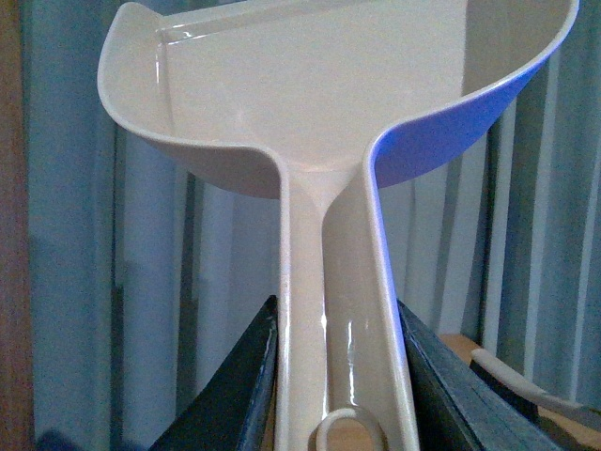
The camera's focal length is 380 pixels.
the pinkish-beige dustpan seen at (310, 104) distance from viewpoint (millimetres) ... 201
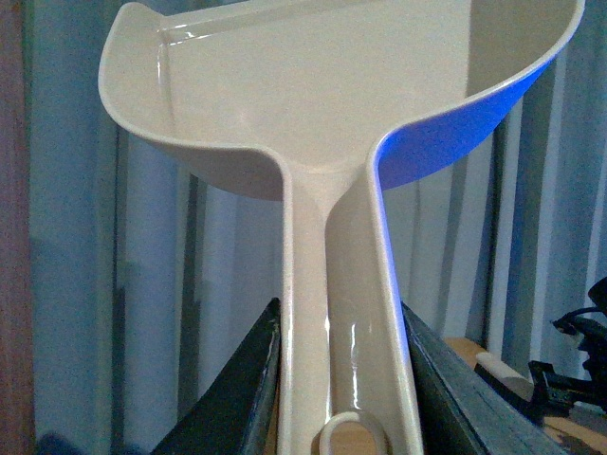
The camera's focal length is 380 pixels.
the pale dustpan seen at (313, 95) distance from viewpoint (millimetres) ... 203
